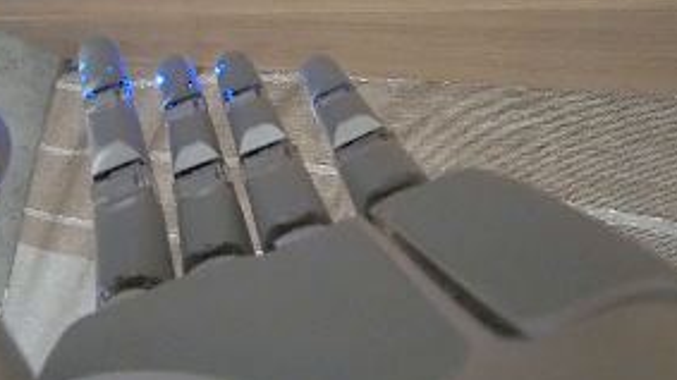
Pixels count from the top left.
Along the viewing direction, how far away is the point at (x=501, y=1)?
Options: 756 mm | 223 mm | 411 mm
411 mm
Now find how far the point at (x=355, y=56) is from the point at (x=594, y=204).
Options: 753 mm | 428 mm | 1324 mm | 244 mm
244 mm
So is the point at (x=594, y=204) further from the camera than 1000 mm, would you say?
Options: Yes | No
No
From this vantage point, how far off is the point at (x=513, y=72)?
Options: 546 mm | 367 mm | 247 mm
546 mm
Who's farther from the camera here, the point at (x=369, y=82) or the point at (x=525, y=1)?
Options: the point at (x=369, y=82) | the point at (x=525, y=1)
the point at (x=369, y=82)
What depth does the camera see the point at (x=355, y=56) at?
Options: 276 mm | 586 mm | 1243 mm | 2637 mm
586 mm
What's the range from the camera to the point at (x=41, y=58)?
Options: 2373 mm | 899 mm | 553 mm | 1460 mm
899 mm
Quick check: how far is the point at (x=41, y=58) from the point at (x=525, y=1)?
Options: 1582 mm | 845 mm | 2961 mm | 452 mm
845 mm
